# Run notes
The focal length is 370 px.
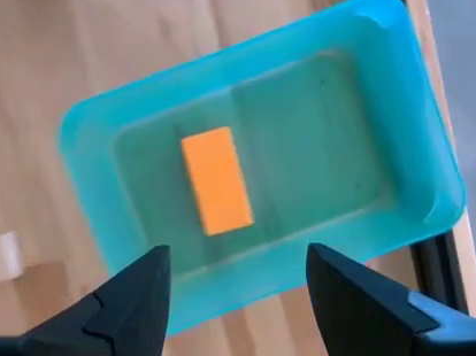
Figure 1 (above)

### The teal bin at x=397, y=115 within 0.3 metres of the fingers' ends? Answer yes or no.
yes

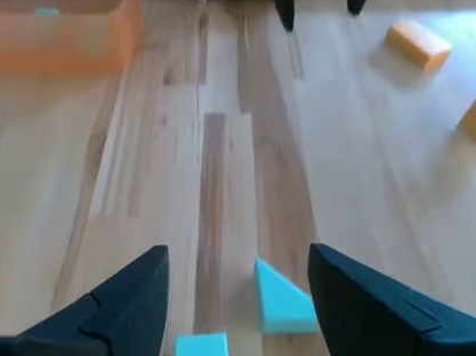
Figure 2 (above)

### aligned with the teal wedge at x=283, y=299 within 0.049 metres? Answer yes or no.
no

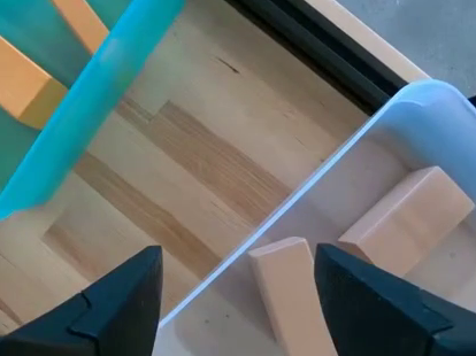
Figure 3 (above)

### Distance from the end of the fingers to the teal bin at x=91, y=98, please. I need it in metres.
0.119 metres

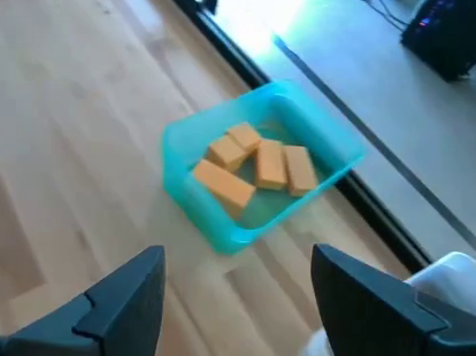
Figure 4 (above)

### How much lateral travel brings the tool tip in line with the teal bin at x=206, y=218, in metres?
left 0.012 metres

